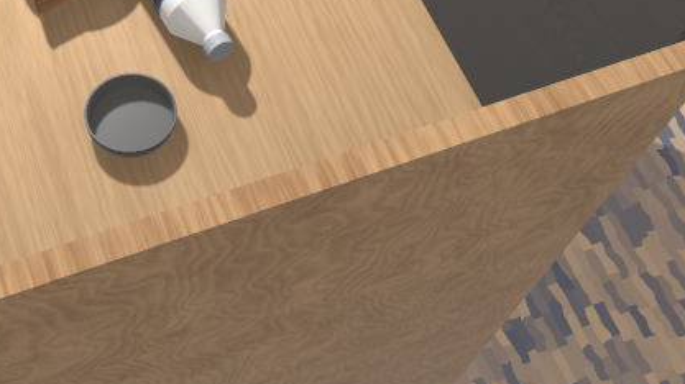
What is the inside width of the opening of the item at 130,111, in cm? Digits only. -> 8.8
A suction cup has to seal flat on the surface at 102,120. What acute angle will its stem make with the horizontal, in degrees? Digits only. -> 90
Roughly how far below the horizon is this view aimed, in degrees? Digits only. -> 63
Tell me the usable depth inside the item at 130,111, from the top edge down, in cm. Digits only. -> 1.9
